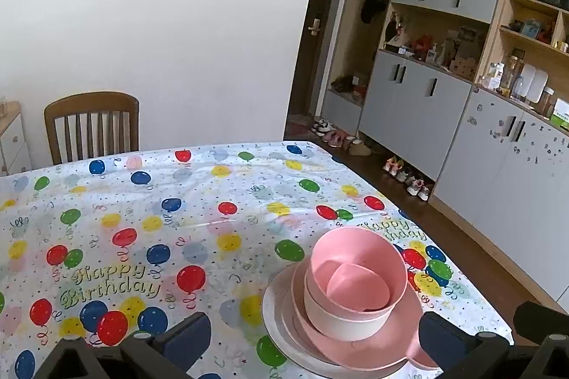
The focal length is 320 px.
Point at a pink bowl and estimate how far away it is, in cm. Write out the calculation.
Pixel: (346, 244)
Opposite edges: (310, 258), (405, 290)
Size in the image = √((405 - 310)² + (290 - 258)²) = 100 px
Physical size ≈ 11.4 cm
Distance = focal length × physical size / size in the image = 320 × 11.4 / 100 = 36.5 cm
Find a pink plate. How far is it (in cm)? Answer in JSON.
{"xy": [382, 350], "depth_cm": 37.0}
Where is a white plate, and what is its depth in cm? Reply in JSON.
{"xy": [276, 305], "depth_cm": 40.0}
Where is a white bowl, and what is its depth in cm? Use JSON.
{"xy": [334, 326], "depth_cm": 35.0}
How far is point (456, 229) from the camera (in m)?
2.211
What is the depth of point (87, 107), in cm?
98.5
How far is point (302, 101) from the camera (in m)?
3.341
